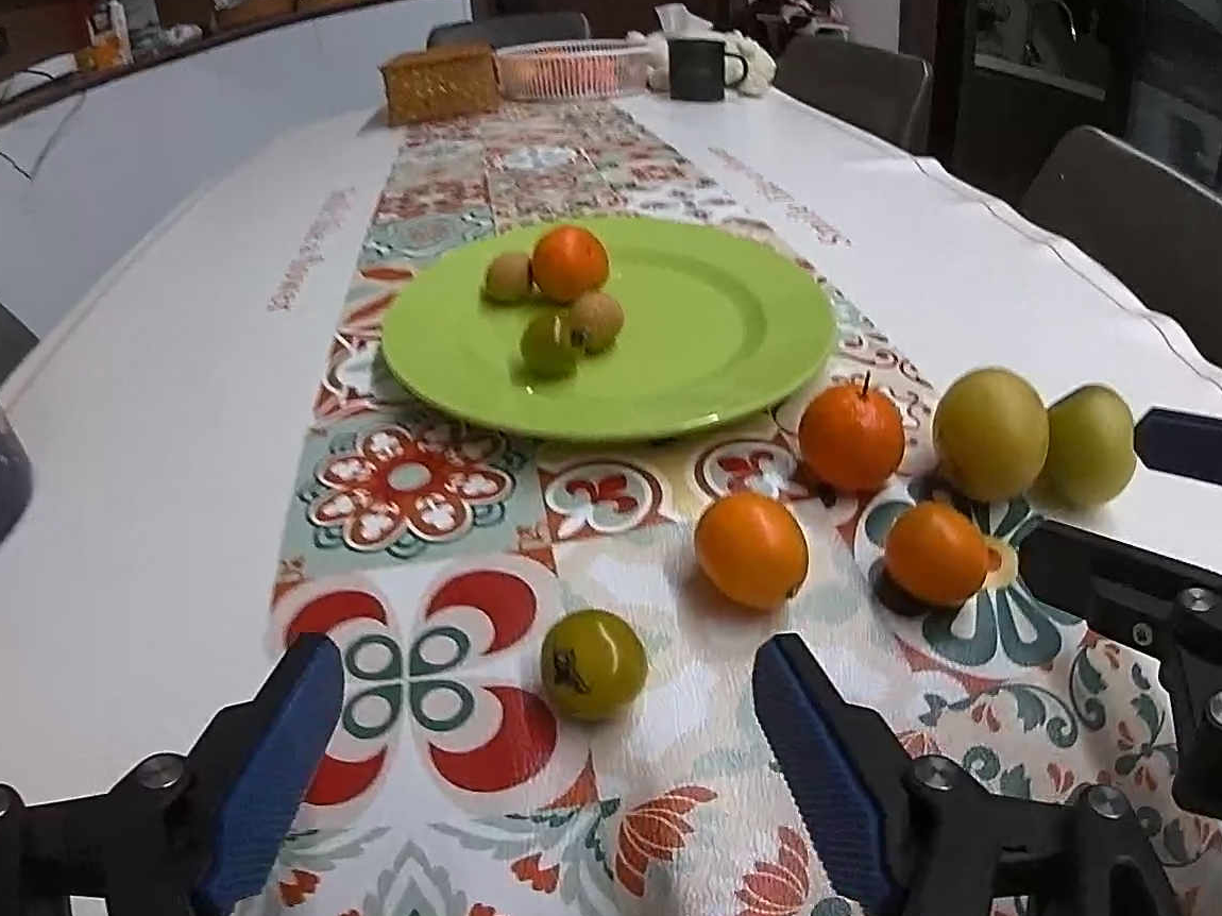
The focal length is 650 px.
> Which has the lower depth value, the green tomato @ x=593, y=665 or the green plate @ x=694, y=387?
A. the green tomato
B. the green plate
A. the green tomato
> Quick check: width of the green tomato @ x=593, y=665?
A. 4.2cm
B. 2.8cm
B. 2.8cm
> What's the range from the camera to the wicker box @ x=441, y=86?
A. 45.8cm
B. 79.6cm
B. 79.6cm
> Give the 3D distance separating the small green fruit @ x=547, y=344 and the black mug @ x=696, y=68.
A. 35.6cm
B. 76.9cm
B. 76.9cm
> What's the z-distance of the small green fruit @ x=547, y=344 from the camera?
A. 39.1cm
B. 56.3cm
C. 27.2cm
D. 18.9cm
C. 27.2cm
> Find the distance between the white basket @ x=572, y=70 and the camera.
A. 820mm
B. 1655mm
A. 820mm
